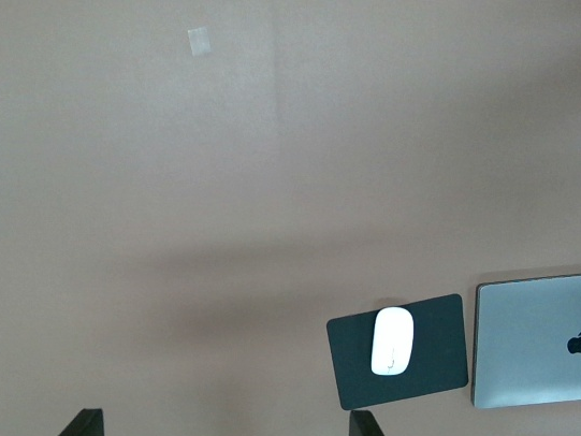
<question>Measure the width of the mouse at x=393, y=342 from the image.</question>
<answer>6.0cm</answer>
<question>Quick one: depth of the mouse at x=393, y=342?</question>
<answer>61.9cm</answer>
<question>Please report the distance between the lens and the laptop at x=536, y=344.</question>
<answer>63.2cm</answer>
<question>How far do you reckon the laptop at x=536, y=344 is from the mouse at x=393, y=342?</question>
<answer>22.5cm</answer>
